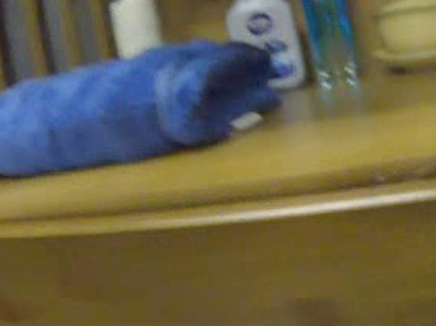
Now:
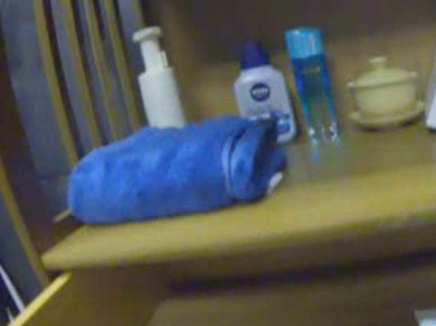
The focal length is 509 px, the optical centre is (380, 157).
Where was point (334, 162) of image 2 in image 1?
[347, 109]
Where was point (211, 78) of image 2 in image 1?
[208, 14]
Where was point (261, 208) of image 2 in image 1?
[212, 155]
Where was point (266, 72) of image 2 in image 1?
out of view
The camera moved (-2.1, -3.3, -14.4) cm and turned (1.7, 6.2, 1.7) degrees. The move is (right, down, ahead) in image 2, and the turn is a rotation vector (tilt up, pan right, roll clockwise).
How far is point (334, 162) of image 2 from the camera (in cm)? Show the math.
Match in image 1: (347, 109)
Lens distortion: too large to triangulate
Depth ≈ 46.8 cm
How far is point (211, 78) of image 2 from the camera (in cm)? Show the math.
Match in image 1: (208, 14)
Lens distortion: too large to triangulate
Depth ≈ 63.5 cm
